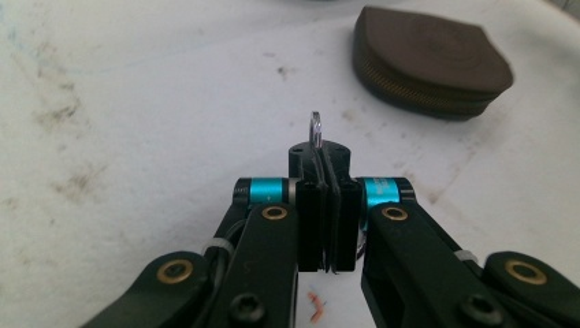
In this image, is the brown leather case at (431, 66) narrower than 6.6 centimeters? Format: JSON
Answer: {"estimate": false}
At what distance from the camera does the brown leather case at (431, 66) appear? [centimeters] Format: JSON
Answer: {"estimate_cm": 18.8}
